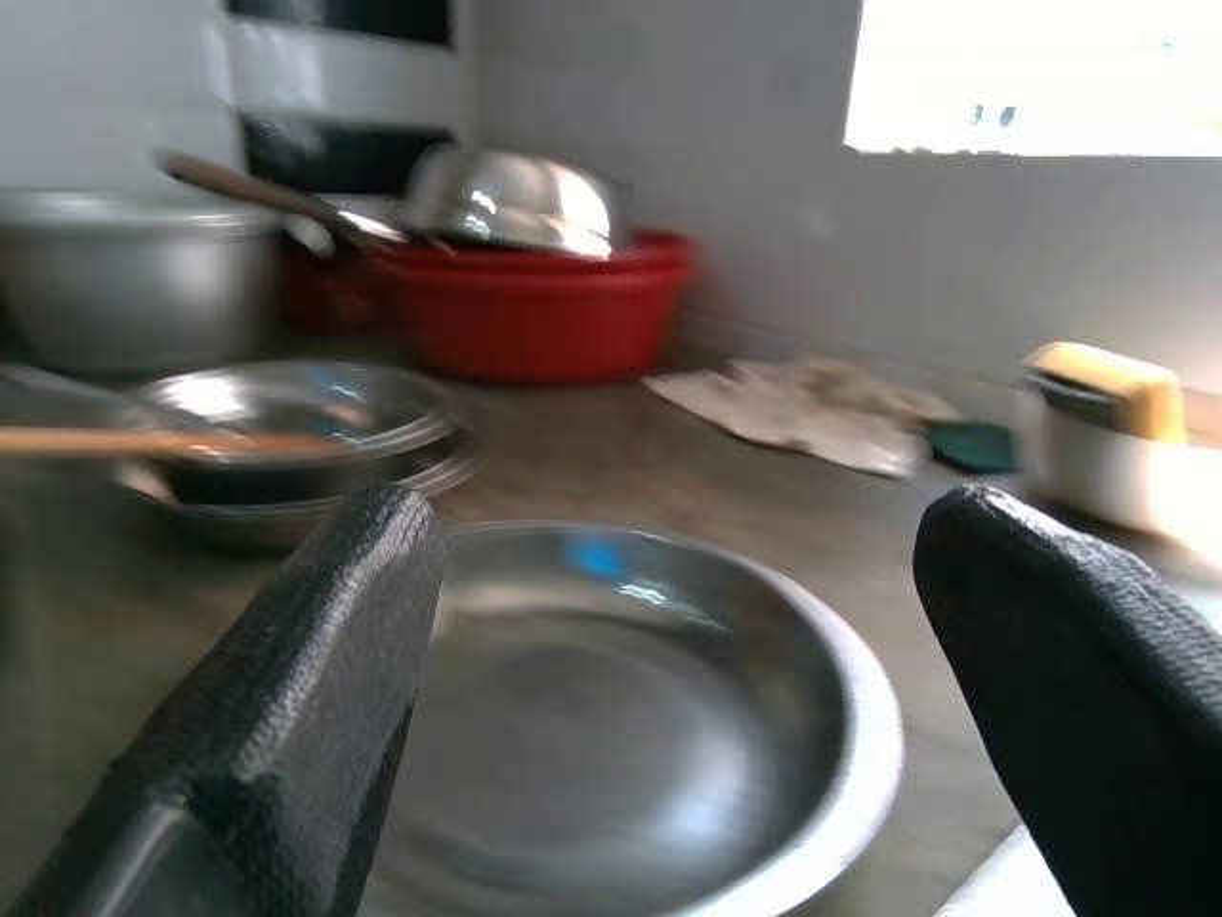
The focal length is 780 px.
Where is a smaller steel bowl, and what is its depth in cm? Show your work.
Location: (468, 191)
Edges: (409, 186), (625, 215)
Size in pixels = sqrt((625 - 409)**2 + (215 - 186)**2) = 218 px
True size ~ 17.8 cm
Depth = focal length * true size / size in pixels = 780 * 17.8 / 218 = 63.7 cm
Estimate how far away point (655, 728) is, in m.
0.24
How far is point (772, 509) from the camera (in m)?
0.42
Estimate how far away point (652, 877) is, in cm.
19.0
